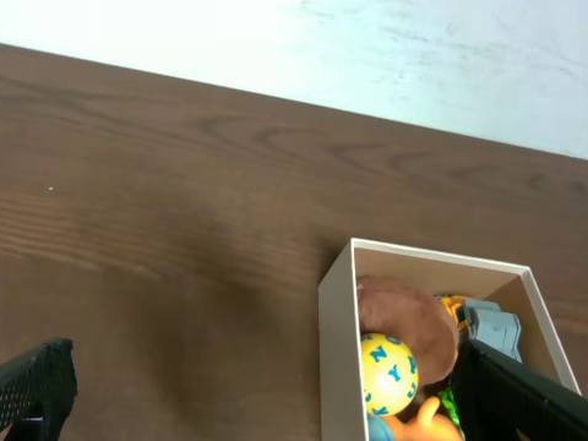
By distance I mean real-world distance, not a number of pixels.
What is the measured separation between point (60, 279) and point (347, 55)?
478 mm

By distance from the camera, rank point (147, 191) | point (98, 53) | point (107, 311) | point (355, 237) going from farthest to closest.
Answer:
point (98, 53) → point (355, 237) → point (147, 191) → point (107, 311)

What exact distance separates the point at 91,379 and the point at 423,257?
322 millimetres

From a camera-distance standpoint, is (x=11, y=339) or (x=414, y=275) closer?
(x=11, y=339)

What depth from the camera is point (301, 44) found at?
22.52 inches

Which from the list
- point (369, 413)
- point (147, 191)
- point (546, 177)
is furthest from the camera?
point (546, 177)

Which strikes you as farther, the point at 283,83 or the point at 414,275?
the point at 283,83

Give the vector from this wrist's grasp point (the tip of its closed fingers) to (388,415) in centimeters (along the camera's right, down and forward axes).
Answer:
(8.5, 12.3, 23.0)

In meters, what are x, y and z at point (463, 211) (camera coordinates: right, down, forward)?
(0.239, -0.013, 0.587)

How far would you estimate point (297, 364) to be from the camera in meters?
0.391

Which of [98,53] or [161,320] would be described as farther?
[98,53]

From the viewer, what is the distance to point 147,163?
1.611 feet

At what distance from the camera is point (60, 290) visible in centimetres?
36.9

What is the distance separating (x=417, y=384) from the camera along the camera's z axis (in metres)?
0.334

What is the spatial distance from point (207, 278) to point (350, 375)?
0.183 metres

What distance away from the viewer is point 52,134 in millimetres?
480

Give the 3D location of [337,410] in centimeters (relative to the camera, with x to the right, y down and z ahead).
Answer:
(3.5, 15.5, 32.6)

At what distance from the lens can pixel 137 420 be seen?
324 millimetres

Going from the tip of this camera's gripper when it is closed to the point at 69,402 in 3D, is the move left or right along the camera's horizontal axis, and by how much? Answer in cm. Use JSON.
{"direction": "left", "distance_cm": 4.4}

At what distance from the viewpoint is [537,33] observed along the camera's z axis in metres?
0.569

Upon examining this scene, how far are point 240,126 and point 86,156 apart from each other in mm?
215

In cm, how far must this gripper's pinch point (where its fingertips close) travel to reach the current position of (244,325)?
31.6

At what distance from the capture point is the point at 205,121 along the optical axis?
1.852 feet

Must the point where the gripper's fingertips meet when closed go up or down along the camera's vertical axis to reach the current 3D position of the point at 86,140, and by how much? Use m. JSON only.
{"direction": "up", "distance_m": 0.137}

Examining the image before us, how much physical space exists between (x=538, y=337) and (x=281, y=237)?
0.270 metres

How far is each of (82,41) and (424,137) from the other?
55.1 centimetres

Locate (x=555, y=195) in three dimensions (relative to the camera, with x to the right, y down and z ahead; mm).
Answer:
(412, -40, 664)
